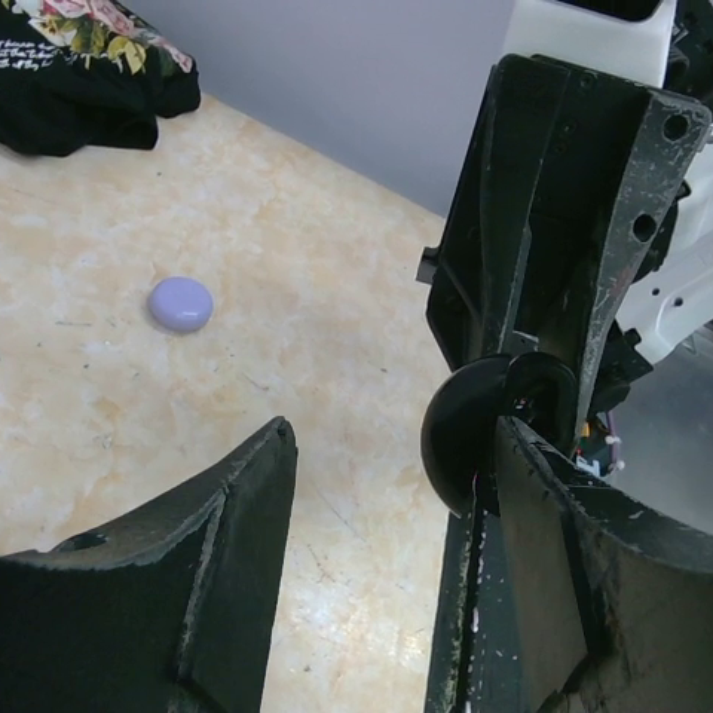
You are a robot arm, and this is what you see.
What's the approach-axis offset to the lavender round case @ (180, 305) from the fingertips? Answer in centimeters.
around 24.8 centimeters
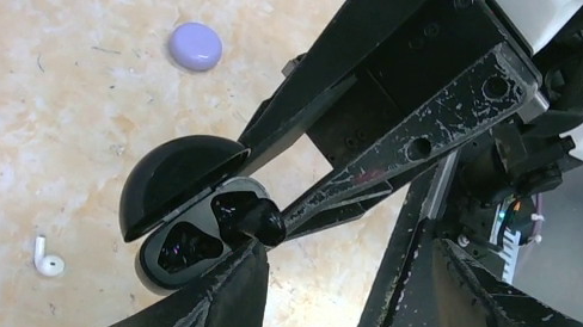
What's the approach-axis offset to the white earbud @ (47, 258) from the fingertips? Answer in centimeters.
around 9.8 centimeters
